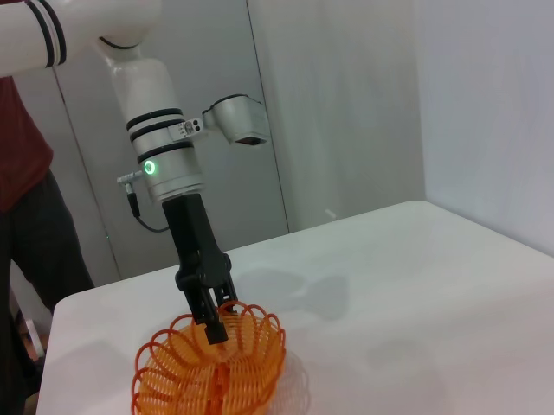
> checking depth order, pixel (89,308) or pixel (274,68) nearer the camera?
pixel (89,308)
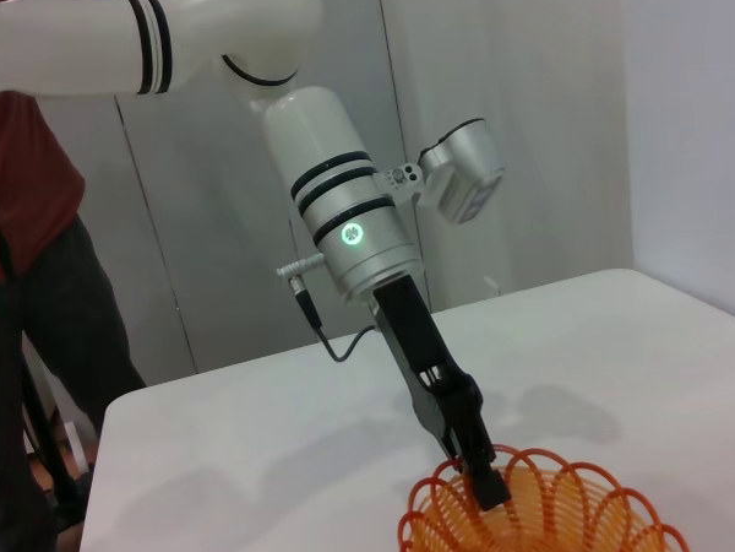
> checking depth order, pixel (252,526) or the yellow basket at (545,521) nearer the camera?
the yellow basket at (545,521)
